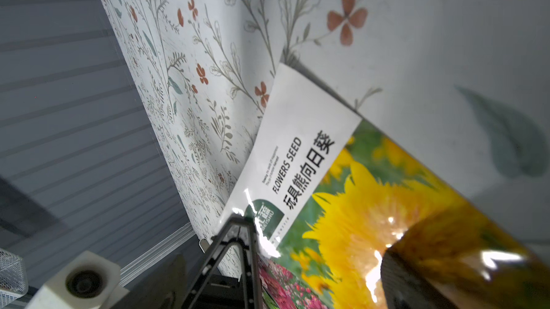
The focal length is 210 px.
Question: What left-right and up-down translation of the end effector aligns it with the sunflower packet at (340, 198), leaving depth alone?
Answer: right 2.7 centimeters; up 1.8 centimeters

Question: How far away along the pointing direction is the sunflower packet at (340, 198) from the gripper fingertips?
Answer: 2.4 centimeters

